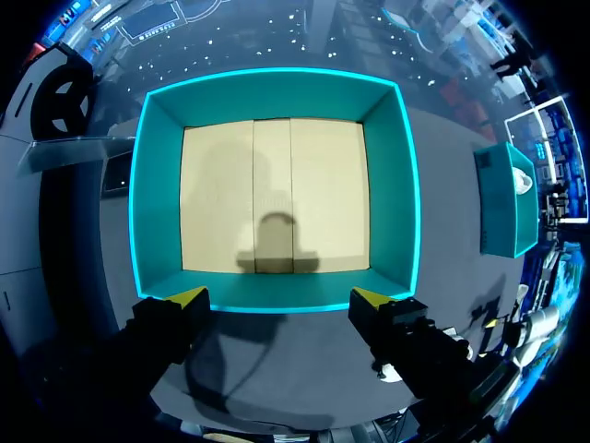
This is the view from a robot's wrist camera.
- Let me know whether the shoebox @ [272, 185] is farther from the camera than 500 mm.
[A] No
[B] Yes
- A
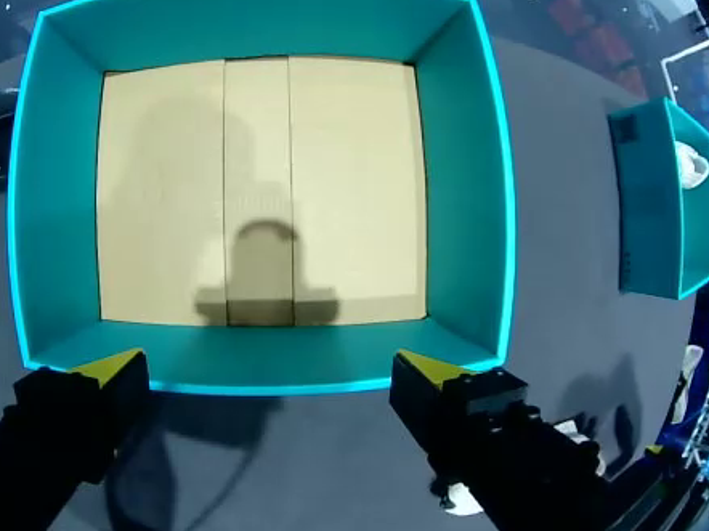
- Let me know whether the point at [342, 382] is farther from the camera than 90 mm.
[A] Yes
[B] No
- A
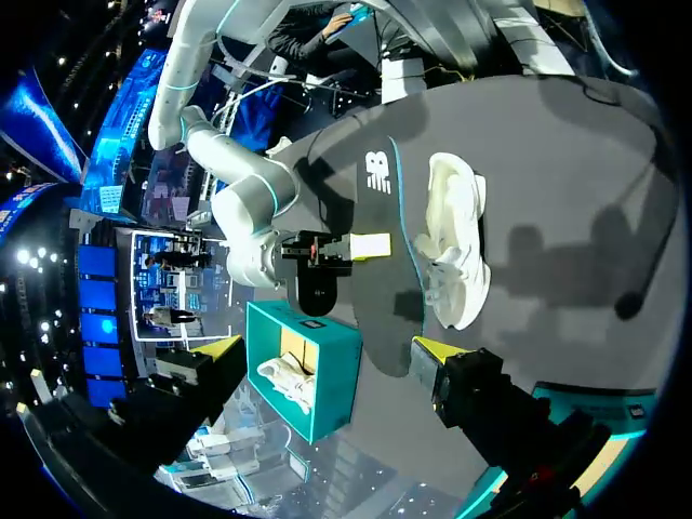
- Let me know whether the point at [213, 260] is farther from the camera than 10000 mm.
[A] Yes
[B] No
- B
